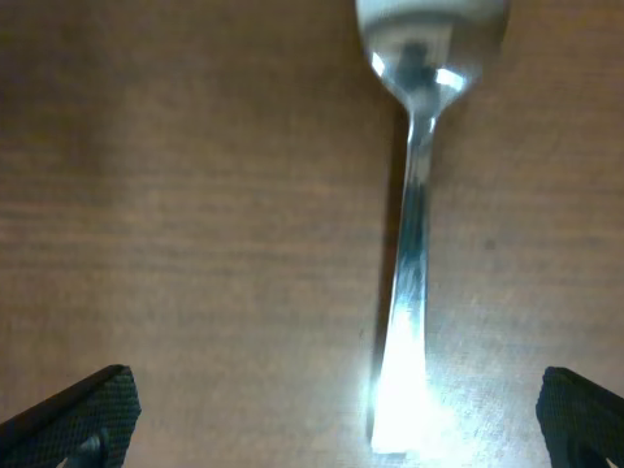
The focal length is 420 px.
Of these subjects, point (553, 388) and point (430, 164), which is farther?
point (430, 164)

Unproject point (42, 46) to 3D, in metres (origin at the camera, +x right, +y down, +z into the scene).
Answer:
(-0.082, -0.057, 0.132)

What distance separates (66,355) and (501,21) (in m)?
0.182

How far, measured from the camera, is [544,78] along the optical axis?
0.126 metres

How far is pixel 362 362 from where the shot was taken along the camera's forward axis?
0.491ft

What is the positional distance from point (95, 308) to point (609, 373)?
0.185m

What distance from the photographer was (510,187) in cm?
13.4

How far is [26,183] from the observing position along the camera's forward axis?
14.2 cm

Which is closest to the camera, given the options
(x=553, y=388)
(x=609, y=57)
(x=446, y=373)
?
(x=553, y=388)

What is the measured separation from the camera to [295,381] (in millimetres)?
153

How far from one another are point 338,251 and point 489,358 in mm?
67

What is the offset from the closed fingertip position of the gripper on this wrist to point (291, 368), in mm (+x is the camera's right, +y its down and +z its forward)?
(-12, 14, 57)

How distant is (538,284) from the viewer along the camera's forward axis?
140mm

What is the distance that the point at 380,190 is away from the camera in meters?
0.136

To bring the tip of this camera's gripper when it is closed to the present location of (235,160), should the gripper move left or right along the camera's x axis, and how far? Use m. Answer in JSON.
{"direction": "left", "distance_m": 0.029}

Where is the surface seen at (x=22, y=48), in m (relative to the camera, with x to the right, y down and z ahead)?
(-0.088, -0.057, 0.132)

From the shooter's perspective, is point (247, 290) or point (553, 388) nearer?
point (553, 388)

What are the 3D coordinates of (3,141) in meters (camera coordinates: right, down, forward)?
(-0.098, -0.030, 0.139)

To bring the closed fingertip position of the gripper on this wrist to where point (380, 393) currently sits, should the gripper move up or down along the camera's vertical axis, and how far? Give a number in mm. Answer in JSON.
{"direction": "down", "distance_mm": 23}

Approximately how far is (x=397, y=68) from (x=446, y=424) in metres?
0.126

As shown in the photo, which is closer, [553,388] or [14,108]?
[553,388]

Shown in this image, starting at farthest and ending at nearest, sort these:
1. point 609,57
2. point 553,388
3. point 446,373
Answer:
point 446,373 → point 609,57 → point 553,388

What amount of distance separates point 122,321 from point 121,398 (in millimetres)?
65

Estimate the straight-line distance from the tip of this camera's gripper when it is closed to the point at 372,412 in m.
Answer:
0.069

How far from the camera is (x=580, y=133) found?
129 mm

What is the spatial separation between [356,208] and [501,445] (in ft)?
0.348

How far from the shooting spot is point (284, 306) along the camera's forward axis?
0.146m
